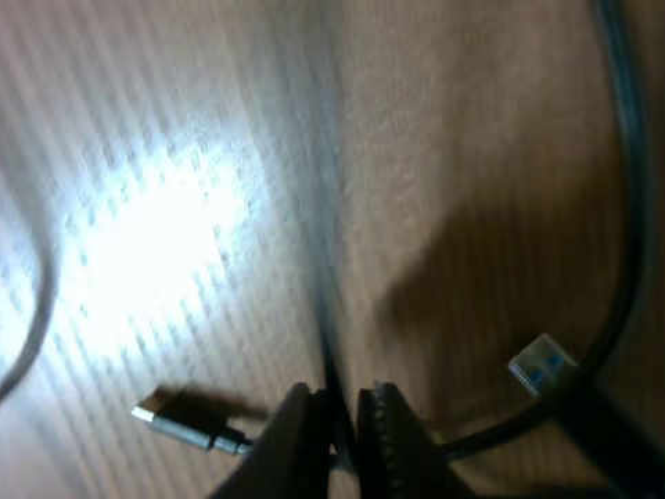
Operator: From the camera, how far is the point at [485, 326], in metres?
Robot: 0.115 m
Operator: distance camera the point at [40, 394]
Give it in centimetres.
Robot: 14.0 cm
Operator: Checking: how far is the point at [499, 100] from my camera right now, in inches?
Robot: 3.9 in
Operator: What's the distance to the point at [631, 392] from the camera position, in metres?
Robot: 0.116 m
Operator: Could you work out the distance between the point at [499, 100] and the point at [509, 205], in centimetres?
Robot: 2.4 cm
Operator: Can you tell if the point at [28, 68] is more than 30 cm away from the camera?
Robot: nope
